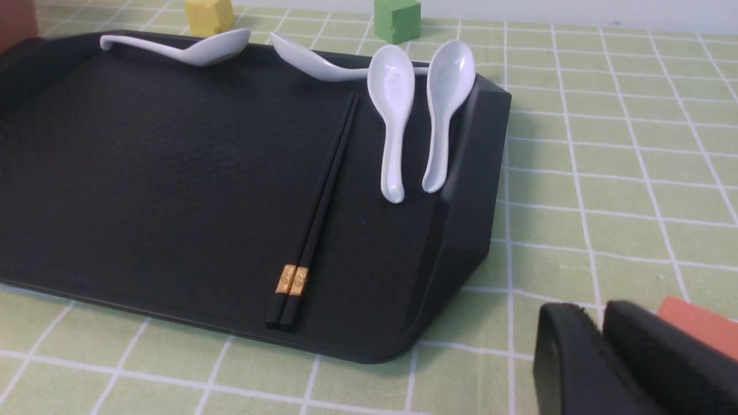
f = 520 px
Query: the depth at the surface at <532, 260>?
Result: 31.7 centimeters
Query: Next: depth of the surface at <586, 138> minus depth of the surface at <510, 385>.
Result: 14.8 centimeters
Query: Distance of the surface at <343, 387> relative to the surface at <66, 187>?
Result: 25.3 centimeters
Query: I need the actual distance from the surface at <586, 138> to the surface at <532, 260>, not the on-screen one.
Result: 14.3 centimeters
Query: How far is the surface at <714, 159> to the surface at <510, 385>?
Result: 25.2 centimeters
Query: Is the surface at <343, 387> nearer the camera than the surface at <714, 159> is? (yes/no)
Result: yes
